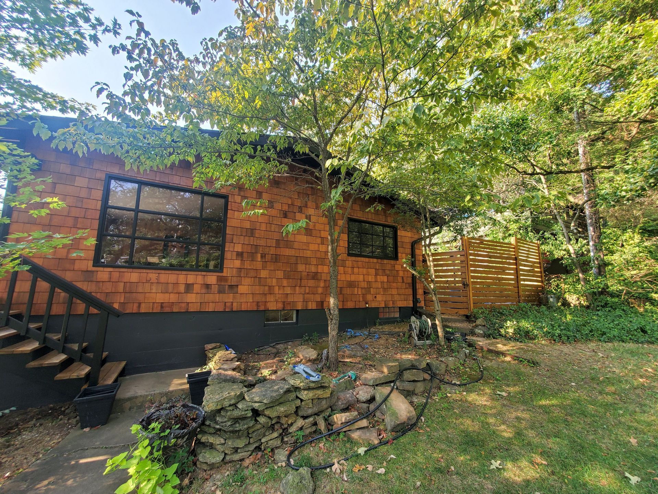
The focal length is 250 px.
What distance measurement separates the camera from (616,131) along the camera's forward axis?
7.02 metres

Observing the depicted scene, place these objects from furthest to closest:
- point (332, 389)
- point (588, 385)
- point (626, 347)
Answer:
point (626, 347) → point (588, 385) → point (332, 389)

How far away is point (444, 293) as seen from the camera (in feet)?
27.0

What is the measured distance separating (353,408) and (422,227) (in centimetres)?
372

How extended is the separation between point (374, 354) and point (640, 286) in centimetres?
884

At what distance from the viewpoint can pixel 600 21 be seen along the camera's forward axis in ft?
20.7

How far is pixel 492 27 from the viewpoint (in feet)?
9.44

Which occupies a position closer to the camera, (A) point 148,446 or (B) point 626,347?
(A) point 148,446

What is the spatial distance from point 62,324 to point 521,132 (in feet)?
32.2

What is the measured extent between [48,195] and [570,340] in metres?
10.4

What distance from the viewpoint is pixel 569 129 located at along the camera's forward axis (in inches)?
279

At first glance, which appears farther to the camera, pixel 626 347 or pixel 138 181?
pixel 626 347

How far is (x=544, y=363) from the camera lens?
14.6 feet

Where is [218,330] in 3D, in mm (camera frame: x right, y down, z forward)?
(-2027, 1526, 4578)

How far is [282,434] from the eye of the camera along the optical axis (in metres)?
2.60

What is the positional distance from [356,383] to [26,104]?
5655mm

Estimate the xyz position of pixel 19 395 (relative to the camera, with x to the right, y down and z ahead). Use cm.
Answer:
(-392, 187, 317)

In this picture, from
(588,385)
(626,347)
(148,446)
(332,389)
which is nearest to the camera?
(148,446)

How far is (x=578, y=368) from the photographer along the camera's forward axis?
432 cm

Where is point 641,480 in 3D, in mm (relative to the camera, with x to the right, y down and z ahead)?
(2539, 1896, 2033)

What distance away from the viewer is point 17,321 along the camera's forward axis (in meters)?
2.88

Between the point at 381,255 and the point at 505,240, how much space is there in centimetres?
771
